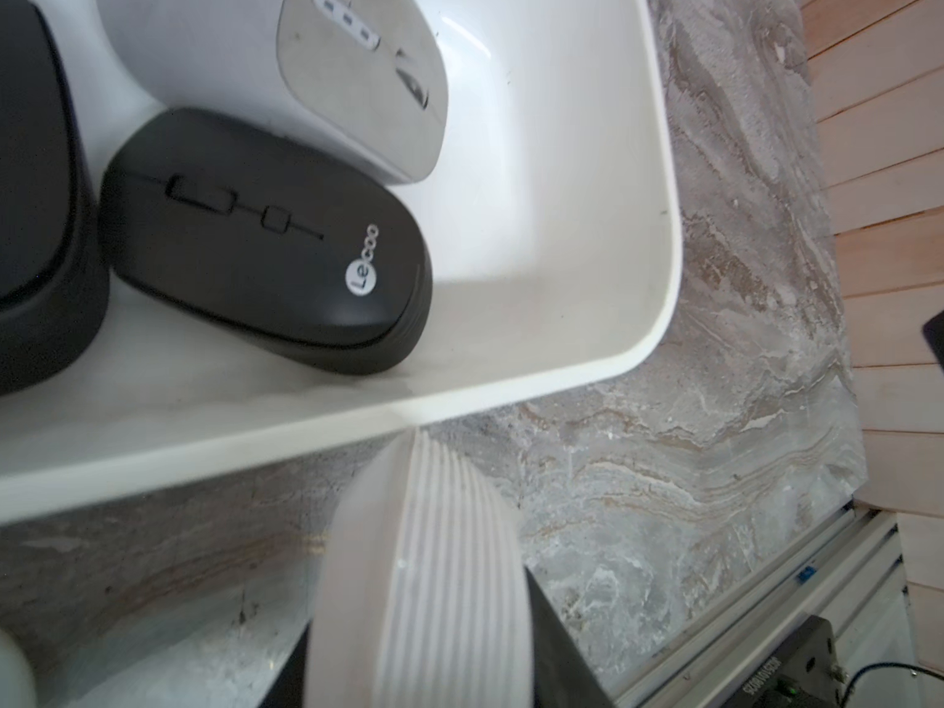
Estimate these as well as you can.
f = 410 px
Input: Tell me the width of the black mouse seen at <246, 228> in the real world. Give it in cm. A rough figure will do. Just the number.
Output: 5
Input: how far apart the black mouse seen at <246, 228> and the white box seen at <546, 208>
Give it in cm. A rough figure will do. Just the number.
Output: 12
Input: Figure out whether the white box seen at <546, 208> or the black mouse seen at <246, 228> is nearer the camera.
Output: black mouse
